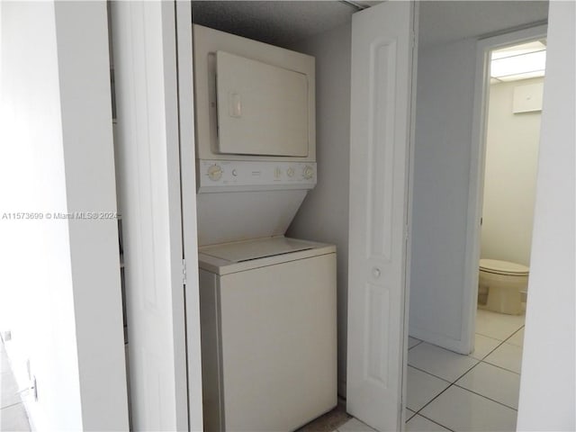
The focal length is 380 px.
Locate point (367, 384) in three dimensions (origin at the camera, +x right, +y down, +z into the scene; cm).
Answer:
(42, 89, 200)

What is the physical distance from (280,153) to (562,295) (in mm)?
1623

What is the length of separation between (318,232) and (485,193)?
272 centimetres

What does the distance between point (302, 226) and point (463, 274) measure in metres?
1.29

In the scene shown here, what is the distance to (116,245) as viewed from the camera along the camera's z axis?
4.06ft

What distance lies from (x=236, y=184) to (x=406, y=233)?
85 centimetres

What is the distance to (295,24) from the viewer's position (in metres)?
2.02

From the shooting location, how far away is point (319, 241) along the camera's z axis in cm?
230

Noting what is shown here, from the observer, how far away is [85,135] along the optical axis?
114cm

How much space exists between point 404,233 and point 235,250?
2.76 feet

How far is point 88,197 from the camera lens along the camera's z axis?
1169 millimetres

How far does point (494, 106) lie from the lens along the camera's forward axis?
4035 mm

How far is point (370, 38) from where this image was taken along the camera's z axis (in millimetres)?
1815

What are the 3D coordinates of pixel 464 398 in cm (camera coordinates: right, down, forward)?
(105, 108, 225)

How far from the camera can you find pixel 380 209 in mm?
1870

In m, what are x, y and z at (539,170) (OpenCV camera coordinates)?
(0.29, -0.05, 0.44)

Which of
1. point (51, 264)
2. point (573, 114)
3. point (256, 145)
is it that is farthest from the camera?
point (256, 145)

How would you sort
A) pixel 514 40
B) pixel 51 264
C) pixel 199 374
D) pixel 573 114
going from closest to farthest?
pixel 573 114 → pixel 199 374 → pixel 51 264 → pixel 514 40

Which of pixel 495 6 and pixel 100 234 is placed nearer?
pixel 100 234

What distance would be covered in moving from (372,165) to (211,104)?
82cm

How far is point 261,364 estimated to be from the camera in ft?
5.91

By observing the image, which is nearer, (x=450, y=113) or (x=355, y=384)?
(x=355, y=384)

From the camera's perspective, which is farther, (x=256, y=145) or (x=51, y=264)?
(x=256, y=145)
